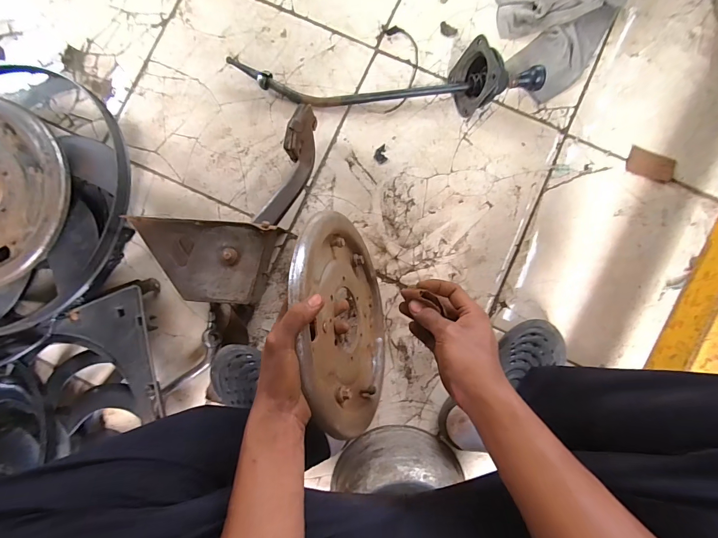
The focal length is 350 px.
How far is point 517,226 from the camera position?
2.108 ft

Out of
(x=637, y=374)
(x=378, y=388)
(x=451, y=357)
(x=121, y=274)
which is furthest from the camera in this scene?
(x=121, y=274)

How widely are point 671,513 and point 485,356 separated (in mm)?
187

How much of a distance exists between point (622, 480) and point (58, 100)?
984 millimetres

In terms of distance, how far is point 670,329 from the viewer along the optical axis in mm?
517

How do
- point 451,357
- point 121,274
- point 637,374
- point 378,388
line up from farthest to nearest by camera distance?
point 121,274
point 378,388
point 637,374
point 451,357

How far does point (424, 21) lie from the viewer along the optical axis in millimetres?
654

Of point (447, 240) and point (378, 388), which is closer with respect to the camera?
point (378, 388)

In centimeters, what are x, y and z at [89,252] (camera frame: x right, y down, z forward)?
(-42.0, -2.5, 54.1)

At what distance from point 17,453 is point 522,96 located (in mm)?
1014

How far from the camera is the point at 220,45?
0.645 metres

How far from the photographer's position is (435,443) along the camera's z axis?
0.601 m

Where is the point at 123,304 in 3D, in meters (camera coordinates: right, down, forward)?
(-0.399, 0.060, 0.588)

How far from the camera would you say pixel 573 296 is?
0.632 meters

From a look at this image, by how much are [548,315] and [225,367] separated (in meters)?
0.573

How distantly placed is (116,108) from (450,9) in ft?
2.146

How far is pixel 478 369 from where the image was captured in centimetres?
33.5

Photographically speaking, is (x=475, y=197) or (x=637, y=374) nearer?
(x=637, y=374)

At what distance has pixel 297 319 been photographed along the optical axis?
333mm

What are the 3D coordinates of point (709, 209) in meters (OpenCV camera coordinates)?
(0.636, -0.109, 0.628)

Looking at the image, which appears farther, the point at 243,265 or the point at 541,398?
the point at 243,265

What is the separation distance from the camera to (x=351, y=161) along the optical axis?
2.136ft

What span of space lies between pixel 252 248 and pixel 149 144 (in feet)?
0.985
